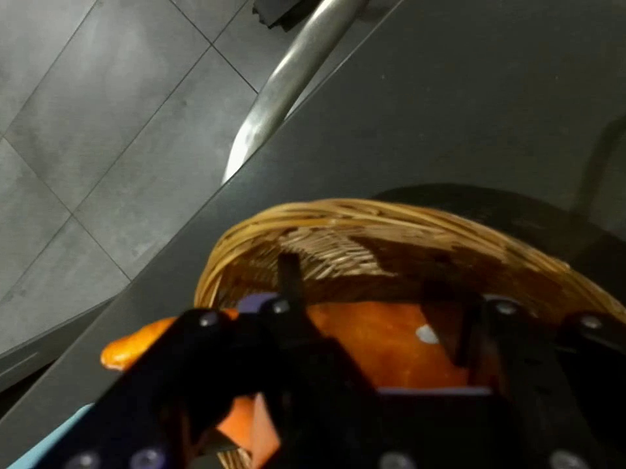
Is the wicker basket seen at column 342, row 211 more remote from the camera than the point at column 530, row 57? Answer: no
what is distance of the point at column 445, row 163 to the camera
(in m) Answer: 0.230 m
The point at column 526, row 337 and the point at column 93, row 105: which of them is farther from the lens? Answer: the point at column 93, row 105
I want to know how far the point at column 181, row 17 is from the camera. (in m) Answer: 1.130 m
Which one is more in the foreground, the point at column 441, row 118 or the point at column 405, row 421? Answer: the point at column 405, row 421
